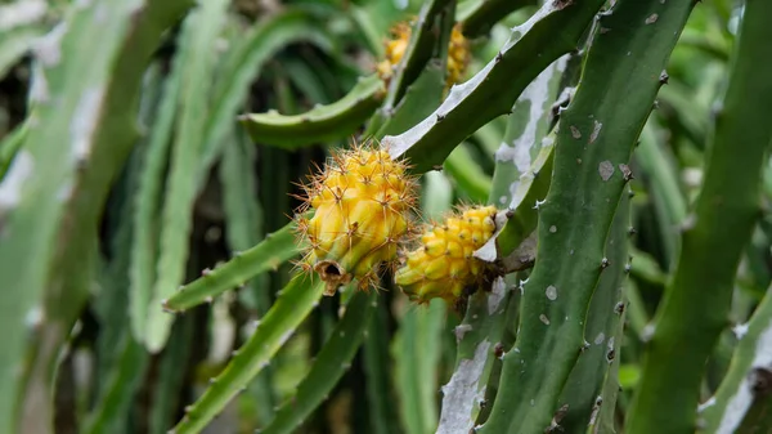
**How far apart are the cactus branch at (318, 119) and the yellow dragon fruit at (355, 217) in real space, point to point, in m? Roughly is fine. Answer in JSON.**
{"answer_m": 0.22}

**distance from camera to the yellow dragon fruit at (355, 217), in m? Roughly is fine. Answer in JSON.**
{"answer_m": 0.70}

**Does the gap between the lens and the cactus branch at (318, 119) exceed 0.5 metres? Answer in JSON.**
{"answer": true}

**depth from camera for the point at (349, 224)
Report lengths in m. Roughly is fine. Answer in JSON.**
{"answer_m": 0.70}

**Say the depth of the point at (497, 102). Report lengths in m. Roughly is fine. Answer in JSON.**
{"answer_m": 0.74}

